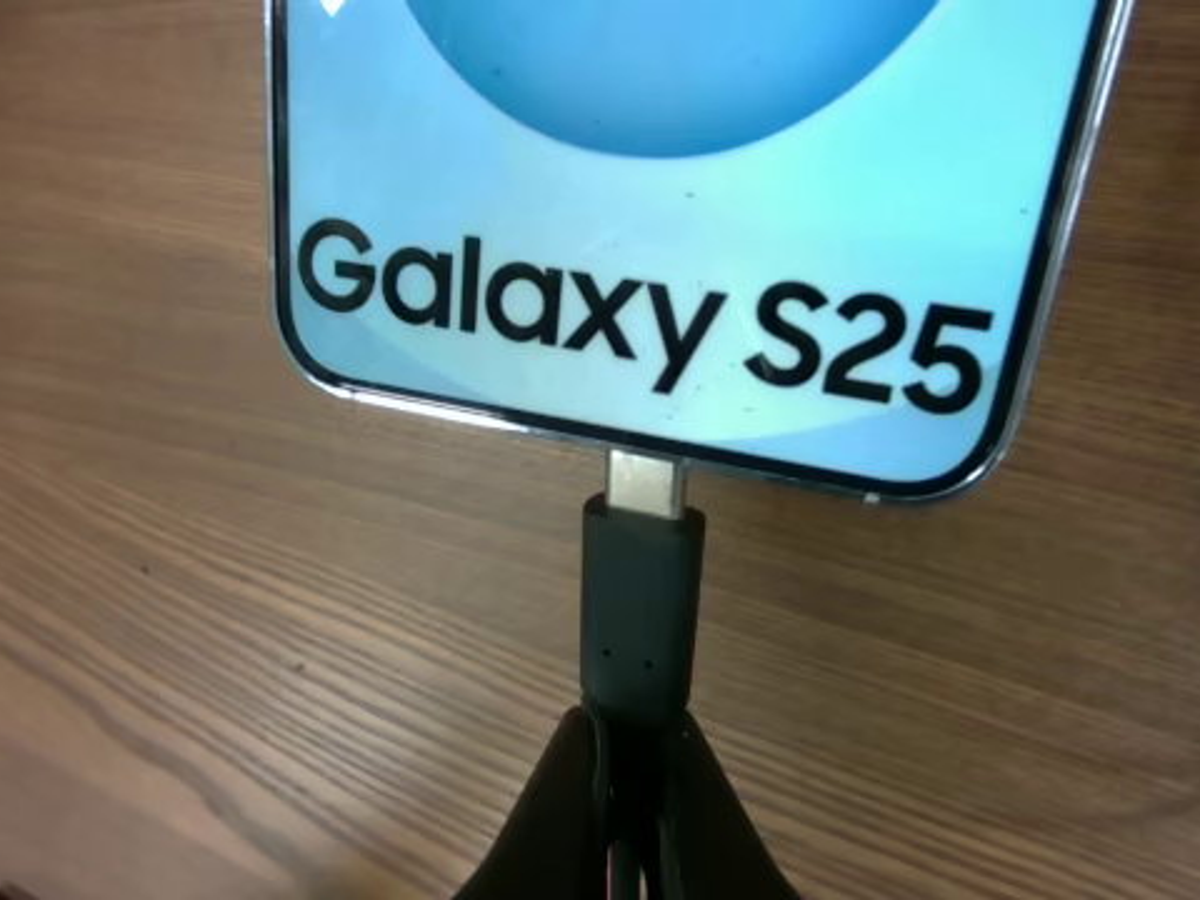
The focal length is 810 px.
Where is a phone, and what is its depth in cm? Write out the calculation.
Pixel: (666, 228)
Endpoints: (273, 250), (1066, 250)
Size in pixels = 1066 − 273 = 793 px
Real size ≈ 6.9 cm
Depth = focal length × real size ÷ size in pixels = 810 × 6.9 ÷ 793 = 7.0 cm
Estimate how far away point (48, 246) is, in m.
0.426
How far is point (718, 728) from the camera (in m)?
0.289
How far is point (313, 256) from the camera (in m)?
0.076
